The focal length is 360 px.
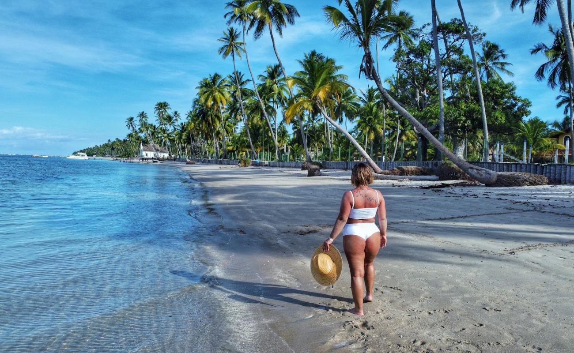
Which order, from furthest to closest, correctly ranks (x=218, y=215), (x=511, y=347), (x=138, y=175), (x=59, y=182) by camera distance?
1. (x=138, y=175)
2. (x=59, y=182)
3. (x=218, y=215)
4. (x=511, y=347)

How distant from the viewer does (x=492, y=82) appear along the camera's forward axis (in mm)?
24922

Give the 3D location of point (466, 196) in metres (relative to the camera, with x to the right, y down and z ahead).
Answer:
(5.45, 0.61, 10.88)

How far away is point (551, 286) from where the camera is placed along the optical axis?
362 cm

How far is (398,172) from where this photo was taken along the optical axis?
1878 centimetres

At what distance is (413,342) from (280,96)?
49.8m

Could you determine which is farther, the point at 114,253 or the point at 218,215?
the point at 218,215

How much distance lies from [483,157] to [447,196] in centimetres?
1351

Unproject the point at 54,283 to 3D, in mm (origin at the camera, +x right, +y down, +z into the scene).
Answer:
(-2884, 1334, 4449)

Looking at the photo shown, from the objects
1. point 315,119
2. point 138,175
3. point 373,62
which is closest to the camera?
point 373,62

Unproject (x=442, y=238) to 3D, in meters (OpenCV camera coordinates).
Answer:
(2.48, 0.99, 5.72)

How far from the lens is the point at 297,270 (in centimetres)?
463

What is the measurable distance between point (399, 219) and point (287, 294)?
428cm

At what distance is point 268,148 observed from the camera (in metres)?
64.5

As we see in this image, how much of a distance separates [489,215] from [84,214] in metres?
10.5

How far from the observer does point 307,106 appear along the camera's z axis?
885 inches

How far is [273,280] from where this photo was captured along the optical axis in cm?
430

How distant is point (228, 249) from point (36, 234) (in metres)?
4.51

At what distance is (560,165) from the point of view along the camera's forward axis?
44.9 feet

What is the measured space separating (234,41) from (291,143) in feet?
76.2

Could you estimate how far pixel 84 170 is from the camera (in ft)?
143

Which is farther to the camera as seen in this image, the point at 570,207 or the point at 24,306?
the point at 570,207

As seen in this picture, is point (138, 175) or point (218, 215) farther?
point (138, 175)
